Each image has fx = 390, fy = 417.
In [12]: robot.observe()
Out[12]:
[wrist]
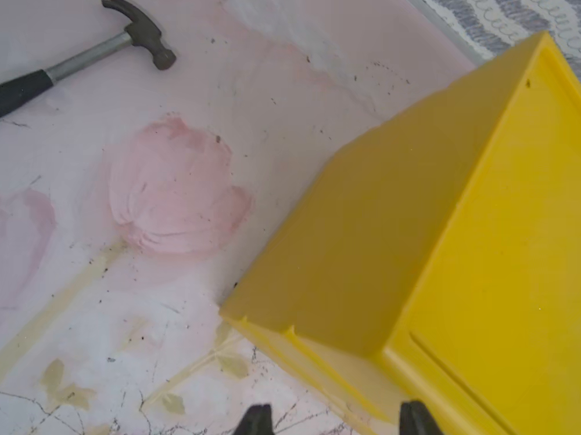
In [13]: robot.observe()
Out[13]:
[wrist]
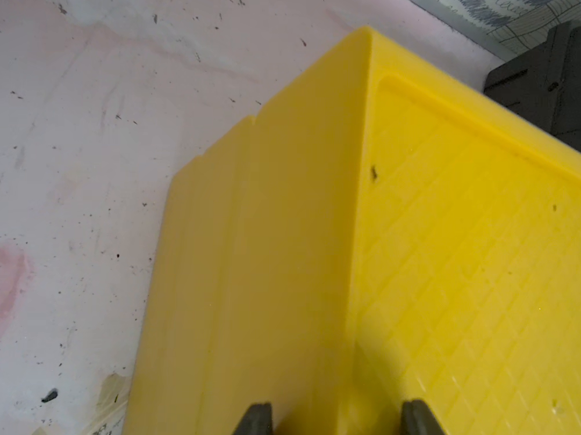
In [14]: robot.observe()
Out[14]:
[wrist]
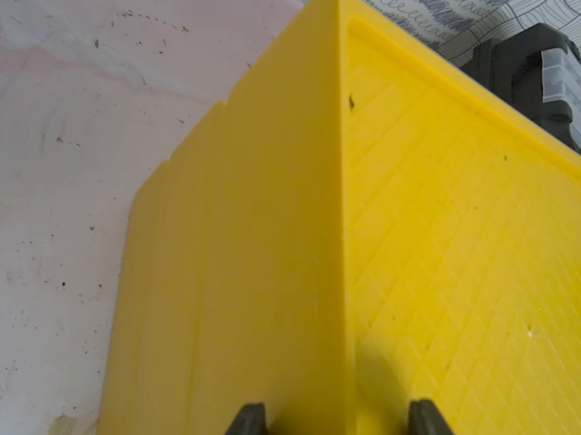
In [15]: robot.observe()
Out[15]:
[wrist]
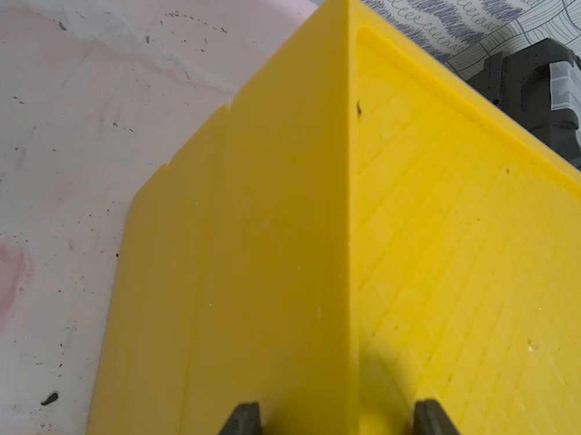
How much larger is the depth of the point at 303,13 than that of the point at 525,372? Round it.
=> ~30 centimetres
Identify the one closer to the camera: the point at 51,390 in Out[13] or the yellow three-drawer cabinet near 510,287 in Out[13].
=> the yellow three-drawer cabinet near 510,287 in Out[13]
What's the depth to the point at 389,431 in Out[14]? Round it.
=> ~9 centimetres
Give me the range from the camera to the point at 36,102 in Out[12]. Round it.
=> ~31 centimetres
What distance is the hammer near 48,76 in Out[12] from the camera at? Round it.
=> ~31 centimetres
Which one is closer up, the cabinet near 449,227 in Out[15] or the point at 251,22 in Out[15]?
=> the cabinet near 449,227 in Out[15]
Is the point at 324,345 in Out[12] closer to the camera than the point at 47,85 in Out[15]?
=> yes
